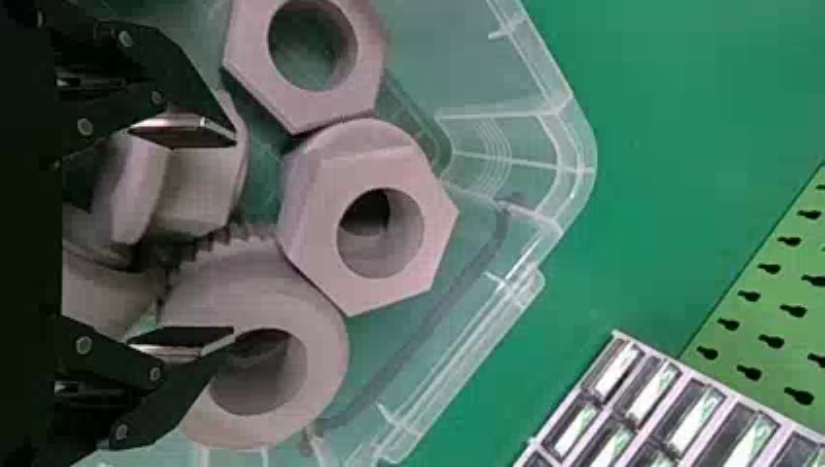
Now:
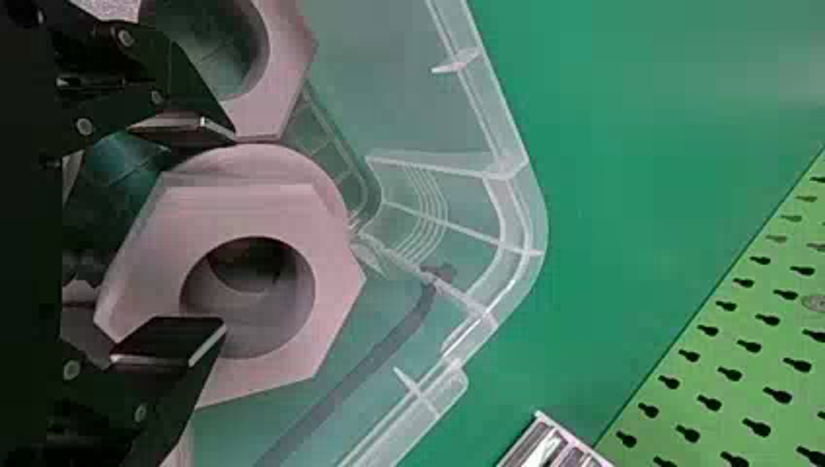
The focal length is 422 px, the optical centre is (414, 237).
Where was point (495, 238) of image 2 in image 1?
[552, 164]
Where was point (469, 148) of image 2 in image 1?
[522, 94]
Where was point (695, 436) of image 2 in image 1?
[780, 343]
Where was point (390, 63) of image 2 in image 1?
[452, 36]
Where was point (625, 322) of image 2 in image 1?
[695, 240]
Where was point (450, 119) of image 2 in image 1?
[505, 73]
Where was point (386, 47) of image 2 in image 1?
[448, 25]
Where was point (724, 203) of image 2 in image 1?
[799, 107]
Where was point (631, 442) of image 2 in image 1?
[712, 355]
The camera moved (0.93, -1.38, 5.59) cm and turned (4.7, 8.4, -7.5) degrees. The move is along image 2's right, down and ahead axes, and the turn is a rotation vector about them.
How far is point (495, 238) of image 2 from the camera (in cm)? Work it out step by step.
Same point in image 1: (552, 164)
Lens distortion: small
Without the rotation = (552, 164) rotated by (-4.7, -8.4, 7.5) degrees = (491, 215)
Parallax in y = 215 − 238 = -23 px
Pixels from centre = 215 − 237 = -22 px
Depth = (focal length × move down − pixels from centre × move ahead) ÷ parallax = (422 × (-1.38) − (-22) × 5.59) ÷ (-23) = (-582.36 − (-122.98)) ÷ (-23) = -459.38 ÷ (-23) = 20.0 cm
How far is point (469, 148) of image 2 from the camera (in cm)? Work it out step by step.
Same point in image 1: (522, 94)
Lens distortion: small
Without the rotation = (522, 94) rotated by (-4.7, -8.4, 7.5) degrees = (471, 146)
Parallax in x = 471 − 469 = 2 px, too small to triangulate
Depth ≈ 17.1 cm
